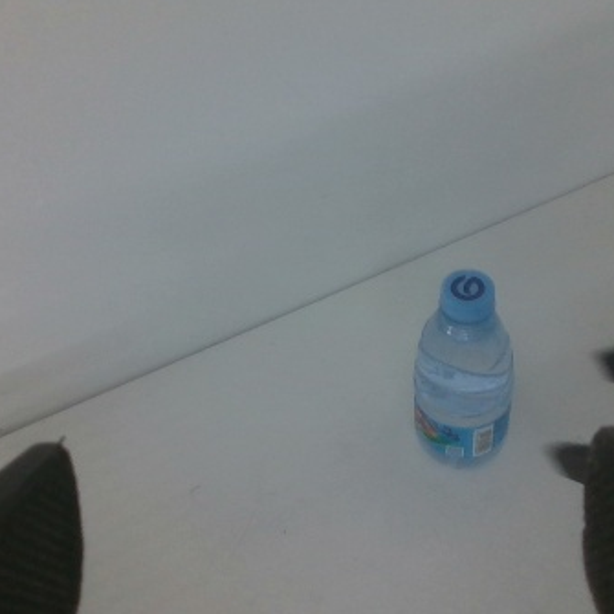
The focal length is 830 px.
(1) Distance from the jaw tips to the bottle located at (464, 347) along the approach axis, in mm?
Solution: Around 350 mm.
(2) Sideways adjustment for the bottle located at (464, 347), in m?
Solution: Right by 0.09 m.
